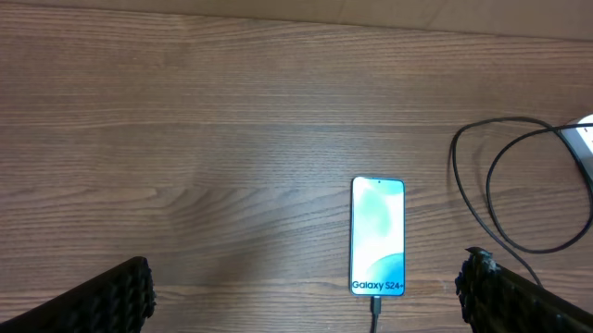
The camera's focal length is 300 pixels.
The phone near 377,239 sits 16.2 in from the camera.
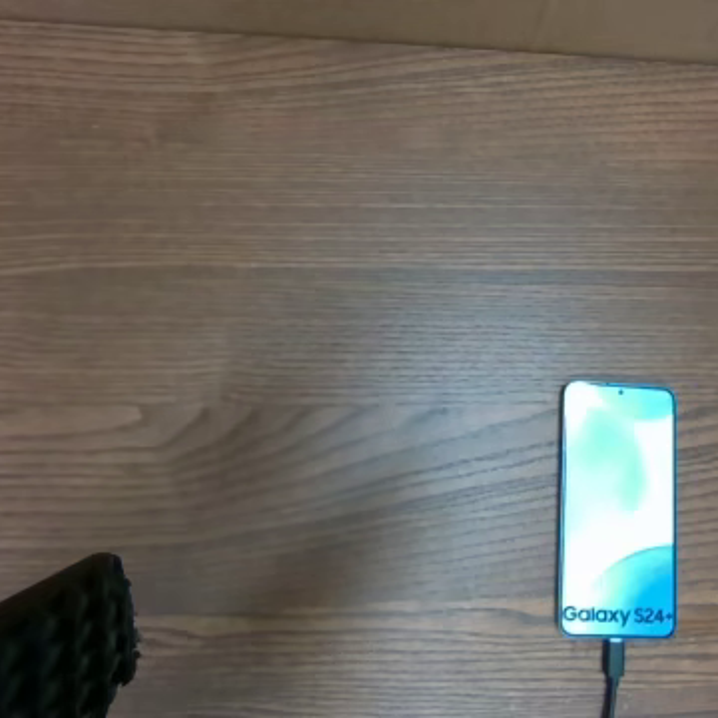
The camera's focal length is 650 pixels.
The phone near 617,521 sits 16.1 in from the camera.
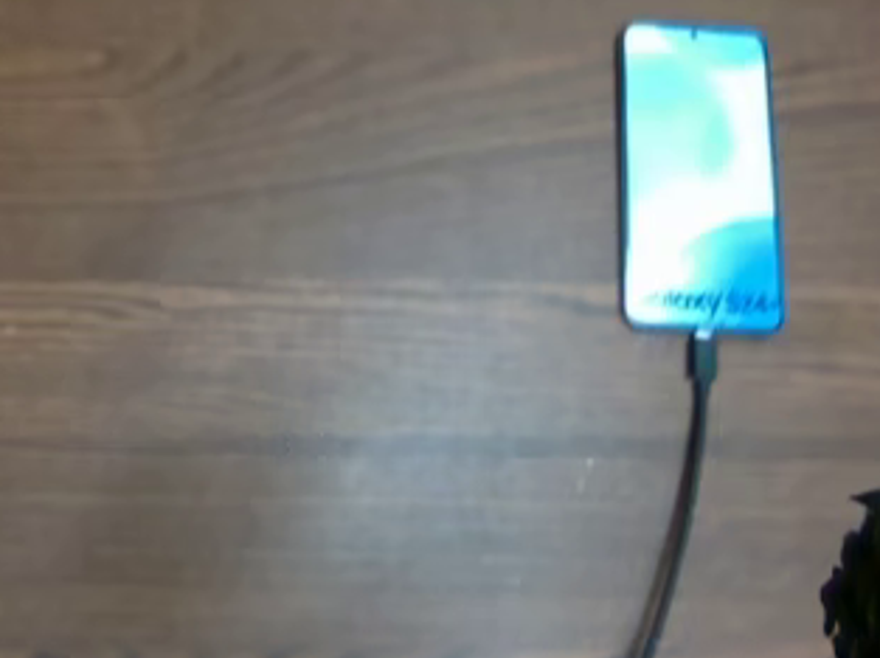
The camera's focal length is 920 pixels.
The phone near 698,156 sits 17.7 in from the camera.
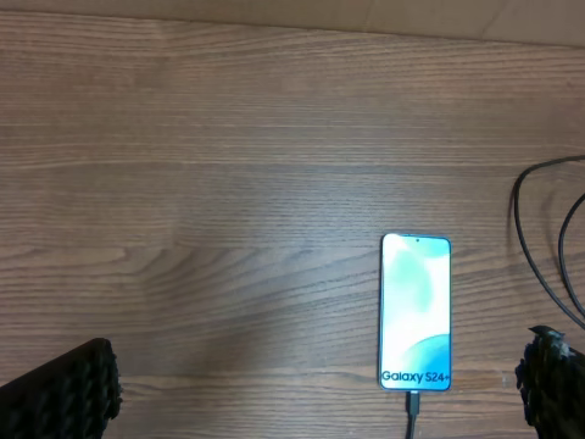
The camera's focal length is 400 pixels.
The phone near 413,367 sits 15.8 in from the camera.
